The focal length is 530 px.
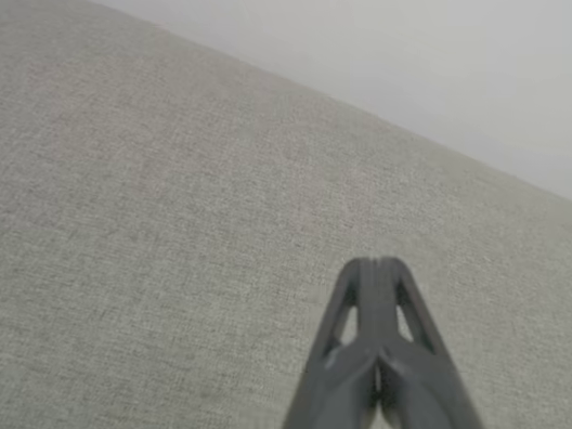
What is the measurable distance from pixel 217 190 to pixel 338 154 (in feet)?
0.35

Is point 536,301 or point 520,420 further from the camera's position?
point 536,301

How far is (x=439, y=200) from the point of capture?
354 millimetres

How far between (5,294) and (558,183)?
25.55 inches

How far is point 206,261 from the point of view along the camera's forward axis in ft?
0.82

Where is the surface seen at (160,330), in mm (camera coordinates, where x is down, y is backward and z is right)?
(45, -219, -48)

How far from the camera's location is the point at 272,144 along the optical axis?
34.7 centimetres

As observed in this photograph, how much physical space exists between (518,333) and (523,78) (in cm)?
41.0

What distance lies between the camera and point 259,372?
21.8 cm

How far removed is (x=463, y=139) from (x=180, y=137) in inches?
16.78

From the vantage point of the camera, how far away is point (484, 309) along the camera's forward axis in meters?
0.28

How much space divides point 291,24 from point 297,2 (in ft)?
0.08

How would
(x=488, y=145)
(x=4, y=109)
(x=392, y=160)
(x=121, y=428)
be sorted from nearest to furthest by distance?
(x=121, y=428) < (x=4, y=109) < (x=392, y=160) < (x=488, y=145)

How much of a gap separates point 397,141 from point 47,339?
282mm

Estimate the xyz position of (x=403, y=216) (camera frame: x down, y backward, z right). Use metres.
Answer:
(0.001, -0.326, 0.073)

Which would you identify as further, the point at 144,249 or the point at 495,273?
the point at 495,273

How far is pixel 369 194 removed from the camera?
333 mm

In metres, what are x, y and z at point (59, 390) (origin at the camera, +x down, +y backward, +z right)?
(0.059, -0.195, -0.075)

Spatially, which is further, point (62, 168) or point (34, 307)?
point (62, 168)

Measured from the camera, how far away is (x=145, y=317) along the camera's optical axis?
22.1 cm

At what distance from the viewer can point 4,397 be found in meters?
0.19

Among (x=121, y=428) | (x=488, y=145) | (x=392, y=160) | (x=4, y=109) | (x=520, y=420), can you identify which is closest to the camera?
(x=121, y=428)

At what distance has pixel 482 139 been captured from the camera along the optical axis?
63.6cm
